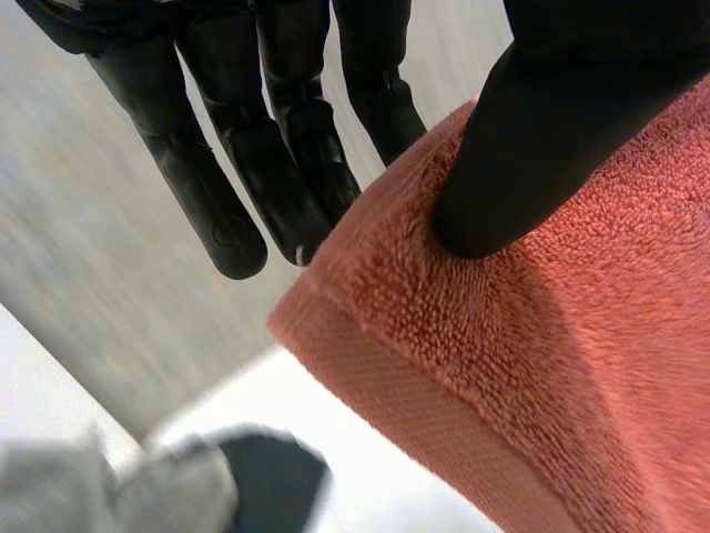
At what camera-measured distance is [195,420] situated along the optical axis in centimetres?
68.7

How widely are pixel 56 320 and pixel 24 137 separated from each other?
0.849 feet

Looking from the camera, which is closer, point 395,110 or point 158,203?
point 395,110

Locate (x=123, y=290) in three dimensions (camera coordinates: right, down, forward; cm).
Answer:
(-35.1, 3.0, 65.4)

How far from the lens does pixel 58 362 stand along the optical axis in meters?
0.643

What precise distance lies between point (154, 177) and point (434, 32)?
494 mm

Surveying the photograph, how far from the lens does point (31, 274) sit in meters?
0.615

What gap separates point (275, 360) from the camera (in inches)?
28.11

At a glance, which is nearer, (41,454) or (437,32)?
(41,454)

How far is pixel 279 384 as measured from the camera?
63.8 cm

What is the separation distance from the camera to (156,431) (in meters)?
0.713

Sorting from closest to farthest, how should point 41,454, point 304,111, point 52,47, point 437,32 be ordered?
1. point 304,111
2. point 41,454
3. point 52,47
4. point 437,32

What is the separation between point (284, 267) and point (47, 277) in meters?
0.341

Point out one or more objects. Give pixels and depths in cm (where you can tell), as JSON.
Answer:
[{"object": "dark cloth", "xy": [266, 483], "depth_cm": 38.3}, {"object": "grey cloth", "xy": [78, 494], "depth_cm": 33.8}, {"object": "orange towel", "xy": [533, 355]}]

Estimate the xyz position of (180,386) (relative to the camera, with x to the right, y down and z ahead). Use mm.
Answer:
(-289, 192, 713)

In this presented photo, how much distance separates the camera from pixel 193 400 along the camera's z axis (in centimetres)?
72.5

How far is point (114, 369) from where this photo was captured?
67.7cm

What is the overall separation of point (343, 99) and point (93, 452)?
57.1 centimetres
